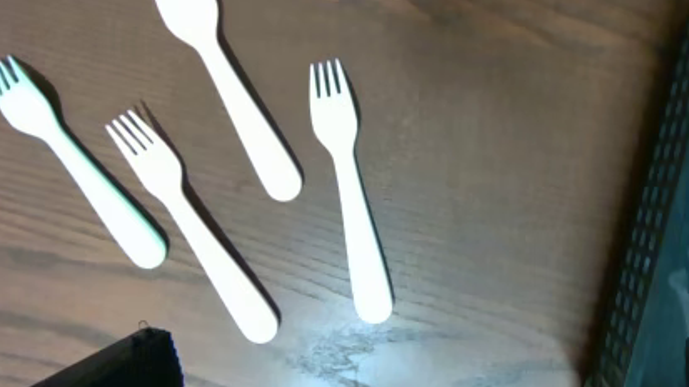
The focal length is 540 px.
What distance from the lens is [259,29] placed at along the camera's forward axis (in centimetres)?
33.7

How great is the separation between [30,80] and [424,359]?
0.292 meters

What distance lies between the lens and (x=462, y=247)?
1.065ft

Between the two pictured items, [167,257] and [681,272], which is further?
[167,257]

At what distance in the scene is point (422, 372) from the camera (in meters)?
0.333

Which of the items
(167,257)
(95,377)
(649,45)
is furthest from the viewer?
(167,257)

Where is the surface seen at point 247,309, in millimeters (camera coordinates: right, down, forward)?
(-57, 70, 343)

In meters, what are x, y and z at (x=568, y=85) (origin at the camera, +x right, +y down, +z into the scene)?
(0.135, -0.065, 0.309)

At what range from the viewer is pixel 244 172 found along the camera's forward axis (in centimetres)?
34.3

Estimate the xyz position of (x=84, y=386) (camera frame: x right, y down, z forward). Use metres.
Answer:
(-0.035, 0.026, 0.081)

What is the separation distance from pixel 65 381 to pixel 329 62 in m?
0.272

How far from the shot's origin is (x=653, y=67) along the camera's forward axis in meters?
0.300

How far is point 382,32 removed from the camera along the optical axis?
0.325 metres

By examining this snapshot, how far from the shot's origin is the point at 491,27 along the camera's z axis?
0.315m

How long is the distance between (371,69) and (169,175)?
0.139 meters

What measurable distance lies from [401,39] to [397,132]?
5.7 centimetres

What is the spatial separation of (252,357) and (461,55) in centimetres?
22.5

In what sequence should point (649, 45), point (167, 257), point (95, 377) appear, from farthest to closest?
point (167, 257) → point (649, 45) → point (95, 377)

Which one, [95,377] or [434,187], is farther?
[434,187]

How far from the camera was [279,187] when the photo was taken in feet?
1.106

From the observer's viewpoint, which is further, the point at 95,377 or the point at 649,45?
the point at 649,45

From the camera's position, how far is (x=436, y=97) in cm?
32.2

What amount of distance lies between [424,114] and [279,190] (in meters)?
0.099
